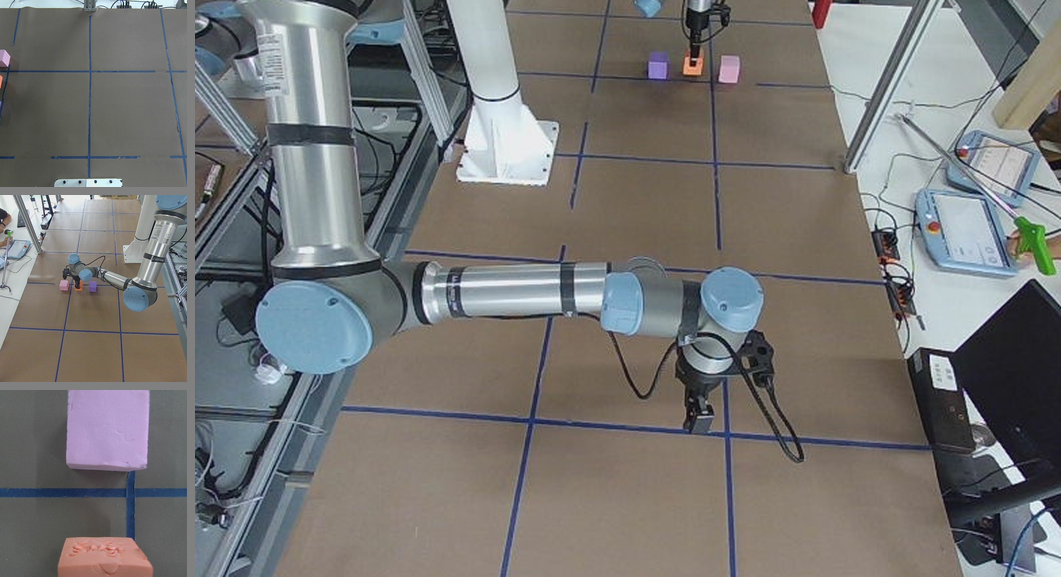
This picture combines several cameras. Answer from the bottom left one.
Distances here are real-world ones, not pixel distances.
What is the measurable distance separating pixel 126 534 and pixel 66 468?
97 mm

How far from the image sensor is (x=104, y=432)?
13.6 centimetres

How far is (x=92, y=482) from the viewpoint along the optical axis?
19.5 cm

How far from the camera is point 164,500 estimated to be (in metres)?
0.201

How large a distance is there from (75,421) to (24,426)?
0.265 feet

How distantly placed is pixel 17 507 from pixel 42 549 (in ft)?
0.170

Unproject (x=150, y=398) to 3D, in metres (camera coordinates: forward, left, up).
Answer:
(0.199, -0.062, 0.093)

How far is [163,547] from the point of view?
0.202 m

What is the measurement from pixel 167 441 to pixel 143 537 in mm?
109

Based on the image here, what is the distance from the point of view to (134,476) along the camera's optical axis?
0.198 m

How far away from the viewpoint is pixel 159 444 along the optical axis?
200mm

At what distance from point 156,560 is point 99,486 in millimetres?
103

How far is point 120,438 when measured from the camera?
13.7 centimetres

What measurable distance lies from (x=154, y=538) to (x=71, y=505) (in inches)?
3.88

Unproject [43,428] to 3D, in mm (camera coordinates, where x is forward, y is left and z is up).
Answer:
(190, 53, 58)

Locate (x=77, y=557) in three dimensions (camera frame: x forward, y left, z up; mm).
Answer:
(123, 11, -50)

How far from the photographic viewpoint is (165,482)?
0.201m

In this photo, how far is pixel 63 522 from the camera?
19.3cm
